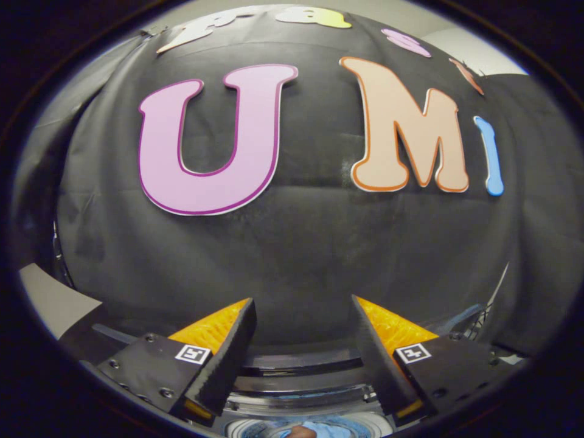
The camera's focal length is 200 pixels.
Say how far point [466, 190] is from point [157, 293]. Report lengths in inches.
About 25.2 inches, straight-line.
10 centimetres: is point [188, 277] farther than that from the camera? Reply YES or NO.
YES
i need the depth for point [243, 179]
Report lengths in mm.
Somewhere near 259 millimetres.
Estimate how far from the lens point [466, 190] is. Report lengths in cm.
It's 27.7 centimetres away.
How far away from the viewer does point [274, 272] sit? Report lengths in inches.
Its depth is about 11.3 inches.
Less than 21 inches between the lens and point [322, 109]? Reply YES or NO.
YES
